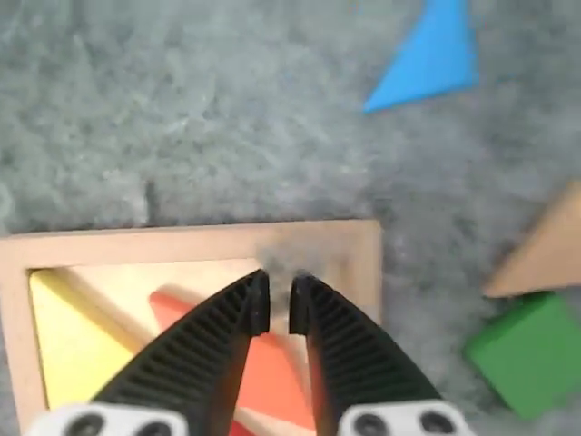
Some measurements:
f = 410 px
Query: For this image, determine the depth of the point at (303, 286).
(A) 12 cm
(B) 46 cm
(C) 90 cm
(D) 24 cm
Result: A
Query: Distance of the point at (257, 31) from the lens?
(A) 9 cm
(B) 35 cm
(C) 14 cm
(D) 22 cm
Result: C
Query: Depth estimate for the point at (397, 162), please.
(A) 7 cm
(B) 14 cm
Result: B
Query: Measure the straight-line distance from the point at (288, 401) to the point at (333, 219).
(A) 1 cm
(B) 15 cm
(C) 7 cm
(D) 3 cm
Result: C
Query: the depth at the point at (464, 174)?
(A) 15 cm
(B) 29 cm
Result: A
